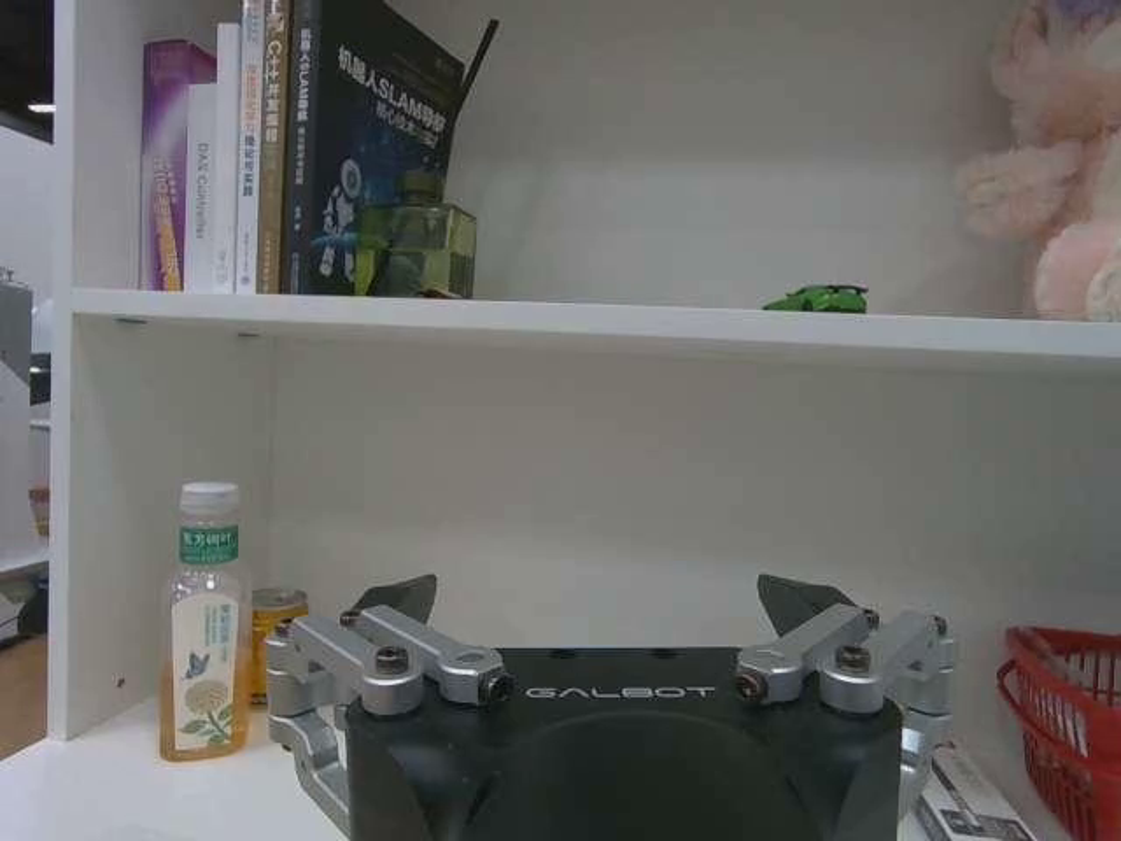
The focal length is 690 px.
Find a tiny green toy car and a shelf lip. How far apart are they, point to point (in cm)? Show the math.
Tiny green toy car: at (811, 298), depth ~ 42.8 cm
Shelf lip: at (913, 340), depth ~ 37.6 cm
Offset in the image plane ~ 5.0 cm
Depth offset = 42.8 - 37.6 = 5.2 cm
Distance = sqrt(offset in the image plane**2 + depth offset**2) = sqrt(5.0**2 + 5.2**2) = 7.2 cm
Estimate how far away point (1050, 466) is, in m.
0.574
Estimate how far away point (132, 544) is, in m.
0.568
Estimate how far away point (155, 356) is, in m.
0.577
